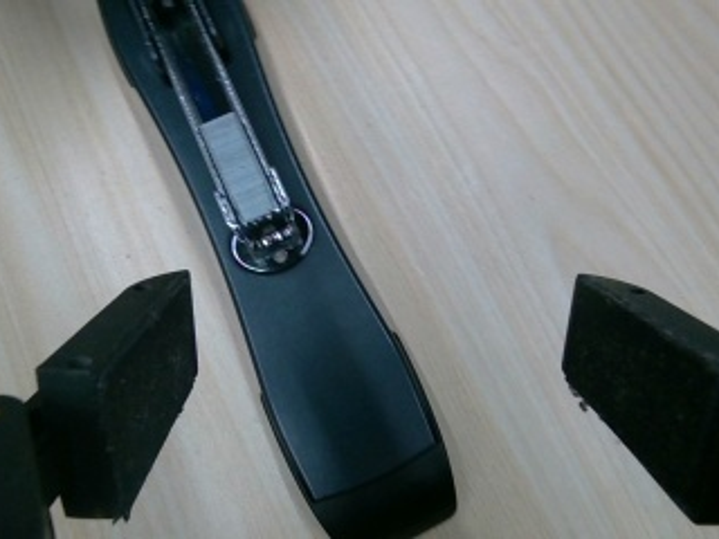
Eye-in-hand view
(1) Compare the depth of pixel (212, 55) and pixel (450, 241). Which is farther? Reply in plain English.
Solution: Given pixel (212, 55) and pixel (450, 241), the farther one from the lens is pixel (450, 241).
(2) Guess how far pixel (538, 369) is from the lens. Reply in plain English.
Solution: The z-distance from the camera to pixel (538, 369) is 17.5 cm.
(3) I want to know how far pixel (504, 418) is from the camera. Reply in plain English.
Solution: From where the picture was taken, pixel (504, 418) is about 17.1 cm away.
(4) Distance of pixel (488, 129) from the lens? Reply in plain English.
Solution: From the lens, pixel (488, 129) is about 19.2 cm away.
(5) distance camera pixel (16, 61)
Reply in plain English.
Solution: From the look of it, pixel (16, 61) is 19.1 cm from the camera.
(6) Distance of pixel (450, 241) relative to pixel (538, 369)? Reply in plain English.
Solution: Pixel (538, 369) and pixel (450, 241) are 5.5 cm apart.
(7) I'd like the distance from the camera to pixel (394, 472). Reply in plain English.
Solution: The depth of pixel (394, 472) is 15.1 cm.
